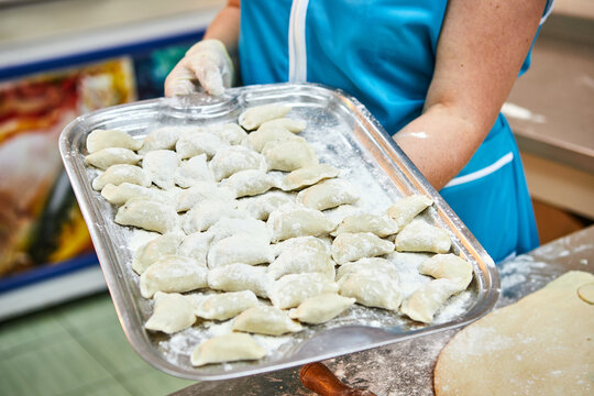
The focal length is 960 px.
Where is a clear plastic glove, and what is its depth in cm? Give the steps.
Pixel: (201, 70)
Endpoints: (165, 89), (228, 56)
Span in the image = √((228 − 165)² + (89 − 56)²) = 71 px
Real span ≈ 9.2 cm
Distance from the camera = focal length × real span / span in the image = 960 × 9.2 / 71 = 124.4 cm
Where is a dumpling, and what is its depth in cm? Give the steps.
Pixel: (227, 350)
Endpoints: (191, 354), (263, 348)
Span in the image = √((263 − 191)² + (354 − 348)²) = 72 px
Real span ≈ 6.3 cm
Distance from the camera = focal length × real span / span in the image = 960 × 6.3 / 72 = 84.0 cm
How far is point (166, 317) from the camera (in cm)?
86.3
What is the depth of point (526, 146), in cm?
164.7
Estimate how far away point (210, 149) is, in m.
1.095
